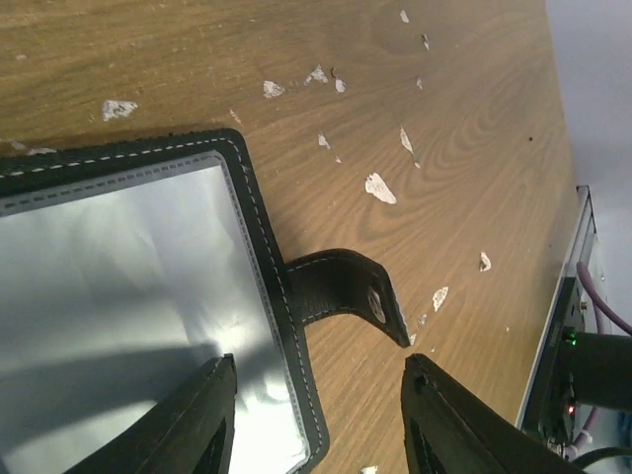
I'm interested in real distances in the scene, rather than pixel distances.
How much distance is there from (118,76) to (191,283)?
0.164ft

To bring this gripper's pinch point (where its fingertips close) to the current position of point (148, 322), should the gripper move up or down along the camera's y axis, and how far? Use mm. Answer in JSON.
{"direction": "up", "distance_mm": 17}

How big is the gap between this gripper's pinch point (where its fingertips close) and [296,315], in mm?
23

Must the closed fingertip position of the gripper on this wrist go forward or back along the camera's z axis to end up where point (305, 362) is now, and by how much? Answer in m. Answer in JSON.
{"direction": "forward", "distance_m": 0.021}

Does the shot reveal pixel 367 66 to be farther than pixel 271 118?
Yes

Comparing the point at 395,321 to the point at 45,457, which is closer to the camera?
the point at 45,457

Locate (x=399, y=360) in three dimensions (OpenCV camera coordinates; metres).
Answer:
(0.036, 0.051, 0.166)

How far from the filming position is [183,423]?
65 millimetres

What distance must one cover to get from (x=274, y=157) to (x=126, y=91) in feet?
0.15

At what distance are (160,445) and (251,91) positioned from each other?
9.5cm

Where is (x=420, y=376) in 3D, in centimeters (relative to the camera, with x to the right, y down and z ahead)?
(2.3, 2.9, 8.2)

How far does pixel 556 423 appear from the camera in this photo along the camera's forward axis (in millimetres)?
311

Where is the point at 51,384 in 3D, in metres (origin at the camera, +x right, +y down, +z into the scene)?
(-0.047, 0.026, 0.069)

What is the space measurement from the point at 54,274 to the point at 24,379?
18 mm

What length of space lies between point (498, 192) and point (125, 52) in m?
0.25

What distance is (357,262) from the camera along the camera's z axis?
112 mm

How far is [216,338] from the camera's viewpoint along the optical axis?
95mm

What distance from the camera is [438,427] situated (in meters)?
0.07

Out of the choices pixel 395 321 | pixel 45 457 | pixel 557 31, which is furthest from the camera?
pixel 557 31

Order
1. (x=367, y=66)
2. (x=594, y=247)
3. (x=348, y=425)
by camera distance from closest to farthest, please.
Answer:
1. (x=348, y=425)
2. (x=367, y=66)
3. (x=594, y=247)

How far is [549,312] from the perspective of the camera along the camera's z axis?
359 millimetres

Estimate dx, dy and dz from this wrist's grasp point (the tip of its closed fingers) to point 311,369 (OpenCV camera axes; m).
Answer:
(-0.002, 0.005, 0.023)

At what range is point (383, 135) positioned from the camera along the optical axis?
0.17 m

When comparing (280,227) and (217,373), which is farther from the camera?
(280,227)

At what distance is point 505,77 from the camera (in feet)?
0.97

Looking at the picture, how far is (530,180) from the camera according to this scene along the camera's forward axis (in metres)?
0.34
